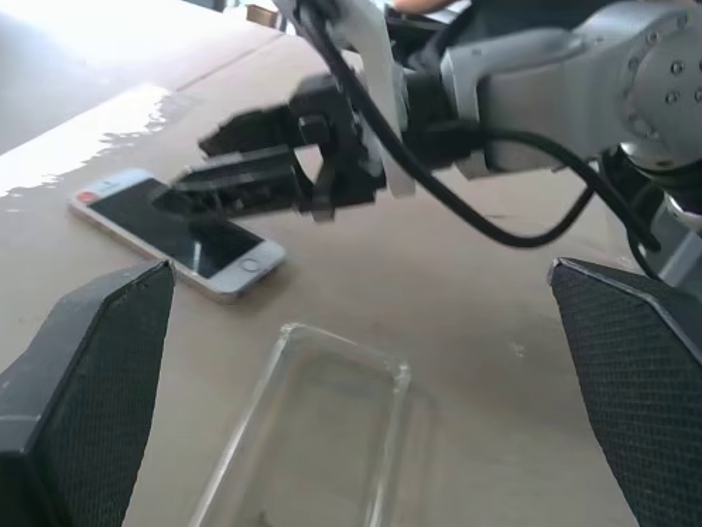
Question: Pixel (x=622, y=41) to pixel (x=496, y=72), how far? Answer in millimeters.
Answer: 49 mm

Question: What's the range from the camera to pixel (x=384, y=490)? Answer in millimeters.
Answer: 212 mm

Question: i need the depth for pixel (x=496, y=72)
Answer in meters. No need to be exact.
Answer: 0.23 m

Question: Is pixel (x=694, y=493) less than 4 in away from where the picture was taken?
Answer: yep

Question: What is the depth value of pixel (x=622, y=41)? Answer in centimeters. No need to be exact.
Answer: 23 cm

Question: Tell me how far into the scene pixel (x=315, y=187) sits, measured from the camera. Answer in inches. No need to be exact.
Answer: 10 in

